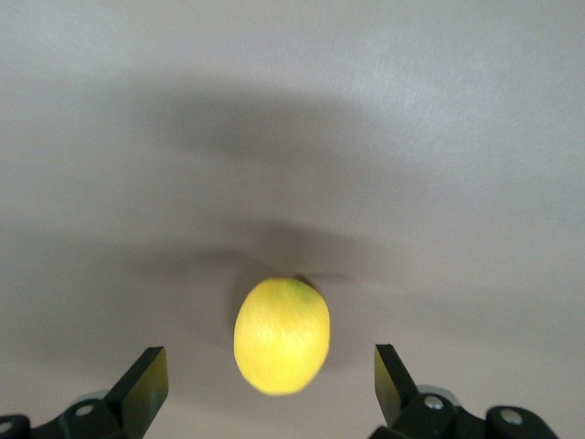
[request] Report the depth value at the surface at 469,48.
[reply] From the viewpoint of this photo, the surface at 469,48 is 19.1cm away.
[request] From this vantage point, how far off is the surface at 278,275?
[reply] Along the camera's viewing axis, the surface at 278,275 is 24.2cm out.
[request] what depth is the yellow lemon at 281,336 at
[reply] The depth of the yellow lemon at 281,336 is 19.6cm.
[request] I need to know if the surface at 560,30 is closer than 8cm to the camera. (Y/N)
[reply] N
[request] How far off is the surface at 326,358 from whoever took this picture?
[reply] From where the picture was taken, the surface at 326,358 is about 25.6cm away.
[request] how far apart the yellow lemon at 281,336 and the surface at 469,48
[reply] As the crow flies, the yellow lemon at 281,336 to the surface at 469,48 is 18.8cm.
